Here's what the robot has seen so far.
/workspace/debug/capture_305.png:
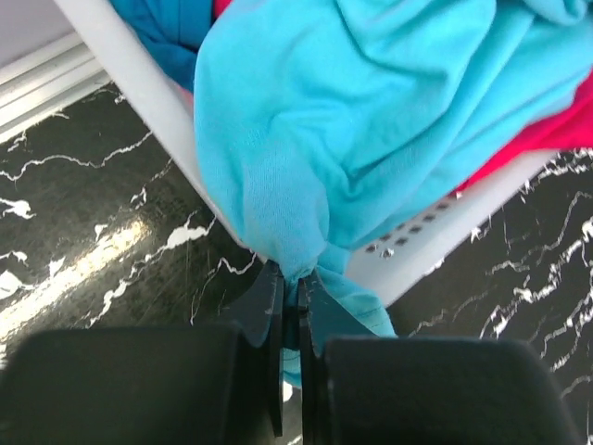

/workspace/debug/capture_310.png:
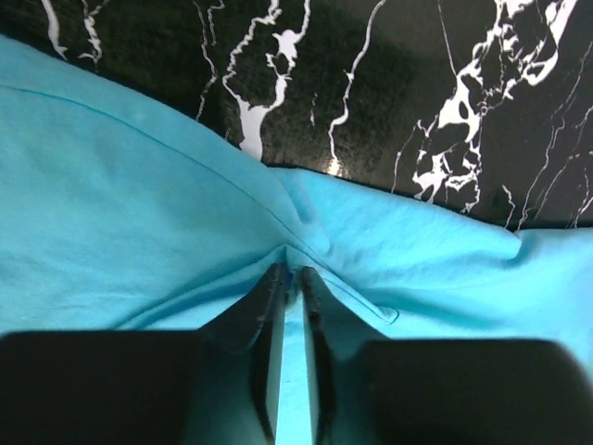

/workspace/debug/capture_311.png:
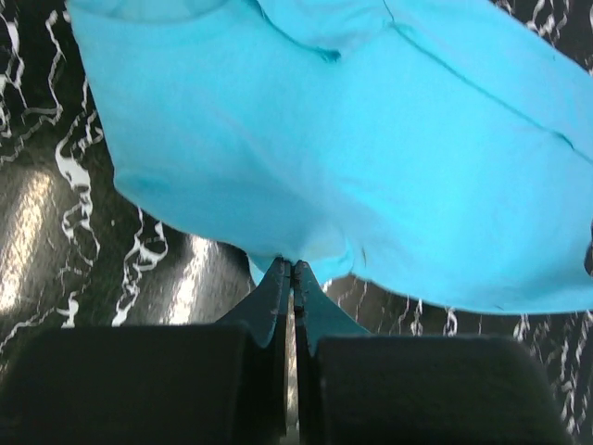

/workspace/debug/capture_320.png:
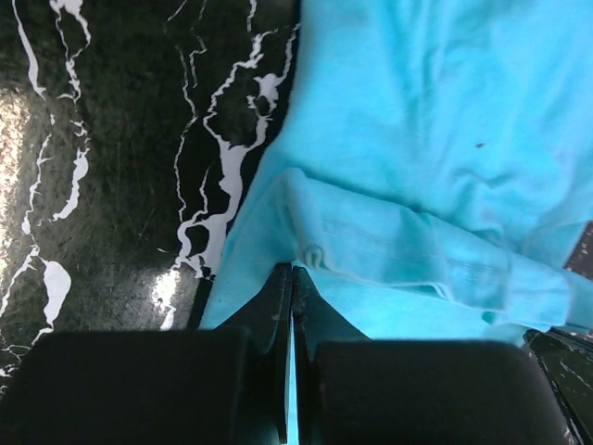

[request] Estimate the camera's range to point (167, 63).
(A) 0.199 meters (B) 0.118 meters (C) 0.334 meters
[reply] B
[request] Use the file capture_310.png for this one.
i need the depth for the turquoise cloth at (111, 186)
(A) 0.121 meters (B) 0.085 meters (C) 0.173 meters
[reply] A
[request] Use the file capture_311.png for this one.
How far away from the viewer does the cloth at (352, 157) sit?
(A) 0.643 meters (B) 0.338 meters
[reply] B
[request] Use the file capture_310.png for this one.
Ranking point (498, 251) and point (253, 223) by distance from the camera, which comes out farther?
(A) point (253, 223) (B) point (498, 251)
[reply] B
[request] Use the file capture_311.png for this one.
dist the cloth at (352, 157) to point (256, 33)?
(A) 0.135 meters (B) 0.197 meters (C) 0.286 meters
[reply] A
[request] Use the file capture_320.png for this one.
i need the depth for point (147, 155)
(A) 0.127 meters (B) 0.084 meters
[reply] A
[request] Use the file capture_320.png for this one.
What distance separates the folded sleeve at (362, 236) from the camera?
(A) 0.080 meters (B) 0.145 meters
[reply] B
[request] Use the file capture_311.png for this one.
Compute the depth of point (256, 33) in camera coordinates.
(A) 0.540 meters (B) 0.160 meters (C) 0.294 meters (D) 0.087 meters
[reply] C
